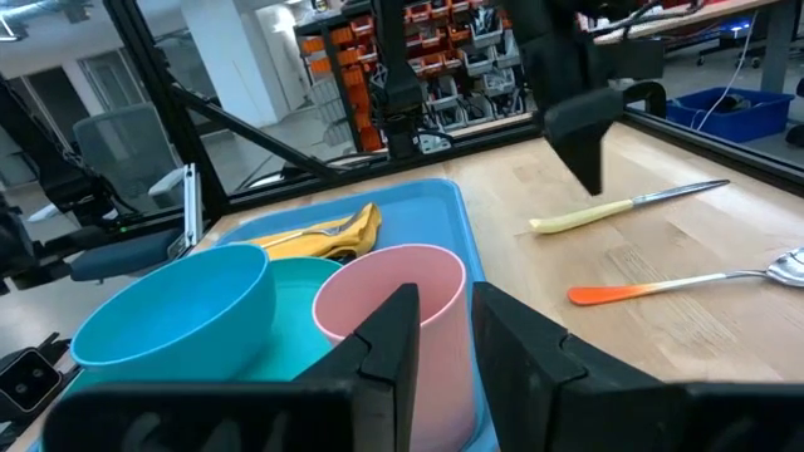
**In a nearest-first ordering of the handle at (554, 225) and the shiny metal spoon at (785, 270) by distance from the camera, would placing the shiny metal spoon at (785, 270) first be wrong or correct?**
correct

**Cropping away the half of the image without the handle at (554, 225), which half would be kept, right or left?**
right

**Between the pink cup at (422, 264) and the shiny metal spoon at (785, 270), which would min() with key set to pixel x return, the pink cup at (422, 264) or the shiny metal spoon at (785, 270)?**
the pink cup

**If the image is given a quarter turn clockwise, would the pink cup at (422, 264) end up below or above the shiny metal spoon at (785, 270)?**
above

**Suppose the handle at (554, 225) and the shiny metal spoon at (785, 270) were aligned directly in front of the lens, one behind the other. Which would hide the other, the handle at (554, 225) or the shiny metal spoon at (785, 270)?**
the shiny metal spoon

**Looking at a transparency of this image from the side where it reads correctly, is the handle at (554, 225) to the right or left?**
right

